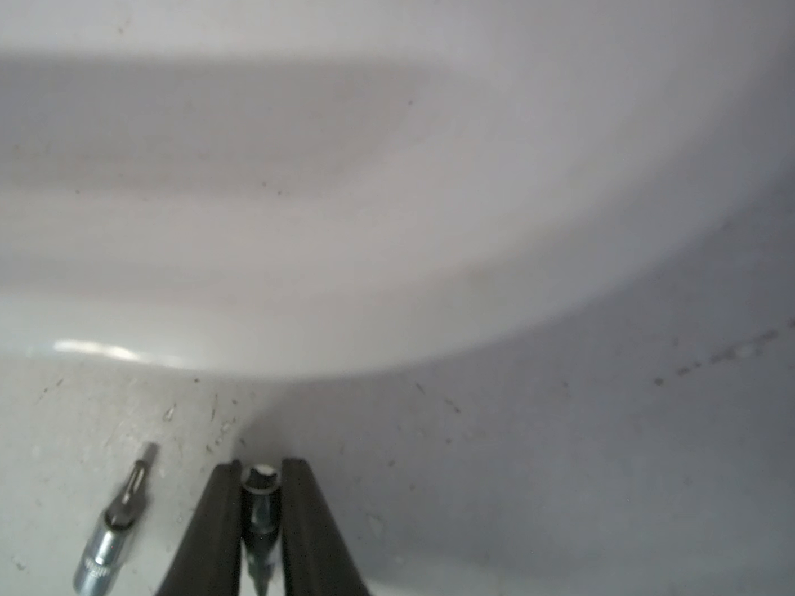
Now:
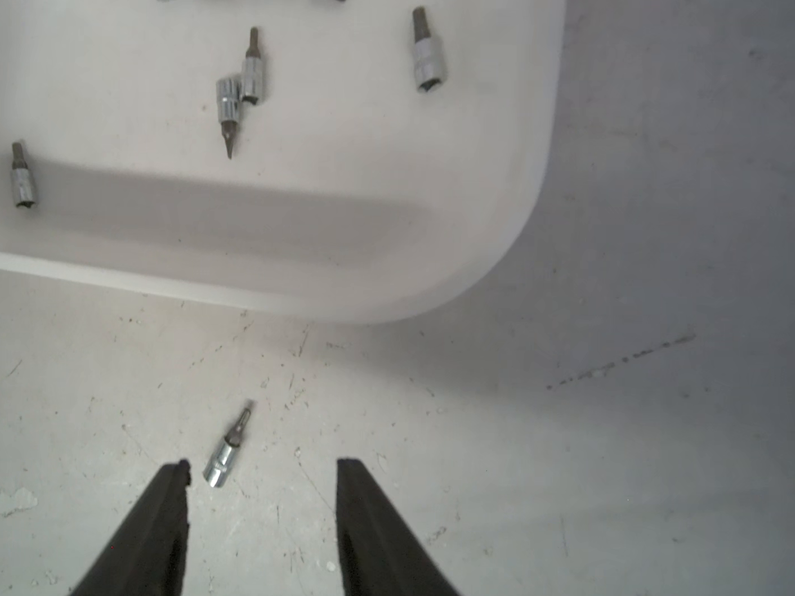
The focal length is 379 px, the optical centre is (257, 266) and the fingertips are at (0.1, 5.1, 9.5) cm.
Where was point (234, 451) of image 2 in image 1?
[120, 537]
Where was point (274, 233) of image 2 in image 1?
[161, 142]
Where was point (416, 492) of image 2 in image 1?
[433, 570]
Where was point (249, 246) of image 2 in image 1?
[117, 170]
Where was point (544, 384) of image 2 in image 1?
[650, 376]
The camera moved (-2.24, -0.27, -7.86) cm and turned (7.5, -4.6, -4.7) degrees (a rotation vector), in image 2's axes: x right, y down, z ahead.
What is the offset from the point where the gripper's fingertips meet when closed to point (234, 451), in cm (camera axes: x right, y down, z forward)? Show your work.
In image 1: (120, 537)
Lens distortion: small
With the camera's turn undone = (120, 537) rotated by (-7.5, 4.6, 4.7) degrees = (115, 598)
Disparity in y = 598 − 451 = 147 px
Pixels from centre = 598 − 266 = 332 px
Depth = (focal length × move down − pixels from centre × move ahead) / disparity = (379 × (-0.27) − 332 × (-7.86)) / 147 = (-102.33 − (-2609.52)) / 147 = 2507.19 / 147 = 17.1 cm
Right of the camera ≈ -1.1 cm
Down from the camera ≈ 7.8 cm
Offset = (right, down, depth) − fingertips = (-1.1, 7.8, 17.1) − (0.1, 5.1, 9.5) = (-1.2, 2.7, 7.6) cm
Would closing now pinch that exact spot? no
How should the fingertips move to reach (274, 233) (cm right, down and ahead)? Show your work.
In image 1: (161, 142)
Lens distortion: small
With the camera's turn undone = (161, 142) rotated by (-7.5, 4.6, 4.7) degrees = (203, 191)
Disparity in x = 203 − 274 = -71 px
Pixels from centre = 203 − 257 = -54 px
Depth = (focal length × move right − pixels from centre × move ahead) / disparity = (379 × (-2.24) − (-54) × (-7.86)) / (-71) = (-848.96 − 424.44) / (-71) = -1273.4 / (-71) = 17.9 cm
Right of the camera ≈ 0.8 cm
Down from the camera ≈ -1.4 cm
Offset = (right, down, depth) − fingertips = (0.8, -1.4, 17.9) − (0.1, 5.1, 9.5) = (0.7, -6.5, 8.4) cm
Would closing now pinch that exact spot? no
